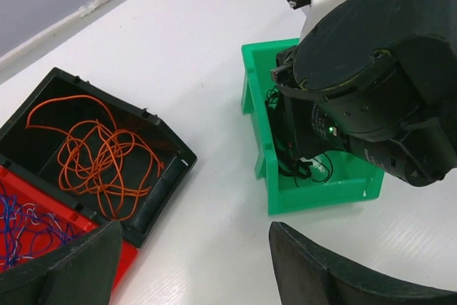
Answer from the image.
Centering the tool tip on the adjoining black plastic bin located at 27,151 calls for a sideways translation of 19.3cm left.
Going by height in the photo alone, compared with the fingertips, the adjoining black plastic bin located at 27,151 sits higher.
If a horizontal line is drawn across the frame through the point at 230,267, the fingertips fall above it.
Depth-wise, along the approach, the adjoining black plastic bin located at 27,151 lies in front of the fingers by 16.9cm.
